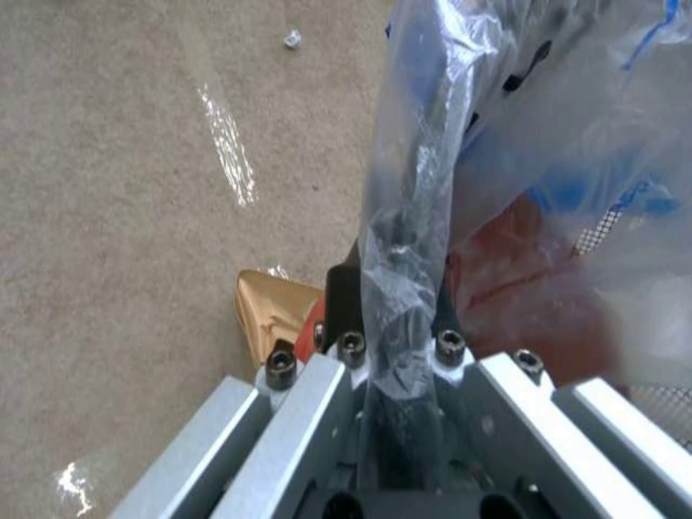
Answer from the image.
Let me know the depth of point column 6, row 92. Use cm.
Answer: 47 centimetres
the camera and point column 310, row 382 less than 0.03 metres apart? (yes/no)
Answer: no
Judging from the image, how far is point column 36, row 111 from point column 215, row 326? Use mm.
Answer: 330 millimetres
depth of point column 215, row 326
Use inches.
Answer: 18 inches
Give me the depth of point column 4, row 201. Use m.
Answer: 0.43 metres
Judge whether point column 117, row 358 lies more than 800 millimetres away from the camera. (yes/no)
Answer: no
